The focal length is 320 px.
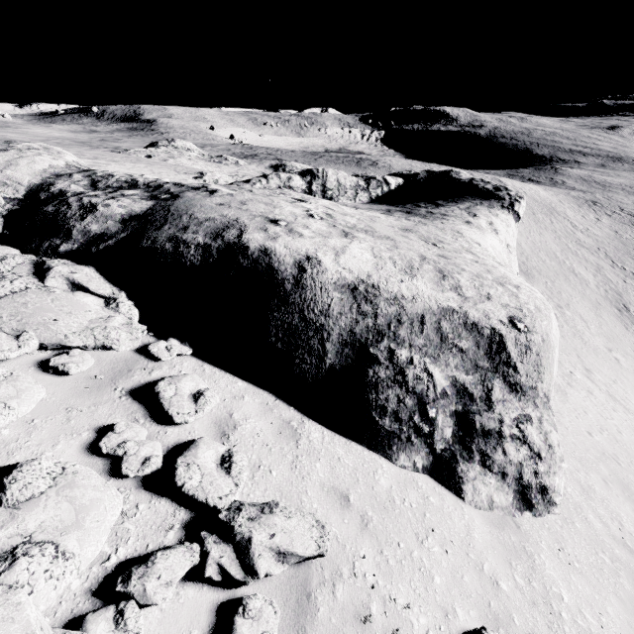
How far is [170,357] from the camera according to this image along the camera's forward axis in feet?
19.2

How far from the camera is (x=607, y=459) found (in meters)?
9.52

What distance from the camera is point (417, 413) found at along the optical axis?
19.5ft

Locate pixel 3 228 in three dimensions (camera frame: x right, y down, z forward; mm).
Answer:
(-7333, -2074, 7414)

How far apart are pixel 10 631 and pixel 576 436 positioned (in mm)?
13015

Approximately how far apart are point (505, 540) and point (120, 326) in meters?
7.56

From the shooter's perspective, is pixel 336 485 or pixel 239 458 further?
pixel 336 485

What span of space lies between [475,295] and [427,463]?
3774mm

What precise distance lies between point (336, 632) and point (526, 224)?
158ft

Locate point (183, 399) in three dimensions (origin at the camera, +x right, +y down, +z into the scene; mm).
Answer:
(-2106, 1308, 5012)

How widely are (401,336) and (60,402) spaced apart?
5713 mm

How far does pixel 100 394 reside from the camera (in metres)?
4.79

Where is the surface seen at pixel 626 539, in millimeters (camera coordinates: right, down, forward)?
(6348, 4560, 6500)

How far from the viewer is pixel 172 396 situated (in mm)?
4996

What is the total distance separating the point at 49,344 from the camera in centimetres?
504

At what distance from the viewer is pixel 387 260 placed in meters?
7.41

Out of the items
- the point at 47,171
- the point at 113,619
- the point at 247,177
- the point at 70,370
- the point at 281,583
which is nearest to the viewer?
the point at 113,619

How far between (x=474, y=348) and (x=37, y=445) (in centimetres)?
729

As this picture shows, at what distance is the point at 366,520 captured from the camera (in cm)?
461

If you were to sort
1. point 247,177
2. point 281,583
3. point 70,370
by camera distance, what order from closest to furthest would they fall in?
point 281,583 < point 70,370 < point 247,177

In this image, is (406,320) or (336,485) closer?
(336,485)

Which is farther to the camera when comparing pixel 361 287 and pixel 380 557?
pixel 361 287

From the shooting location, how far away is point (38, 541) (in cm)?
294
